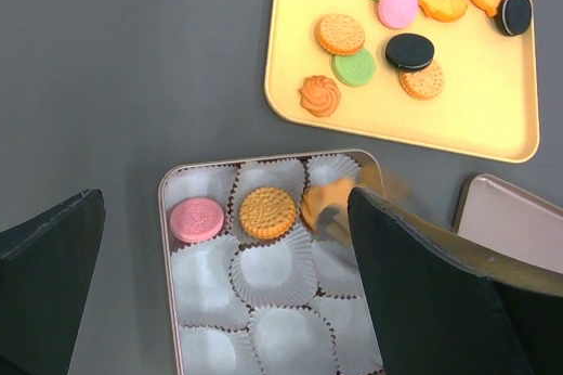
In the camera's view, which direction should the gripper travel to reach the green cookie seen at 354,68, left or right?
Right

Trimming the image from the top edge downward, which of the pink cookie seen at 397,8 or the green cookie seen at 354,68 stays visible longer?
The green cookie

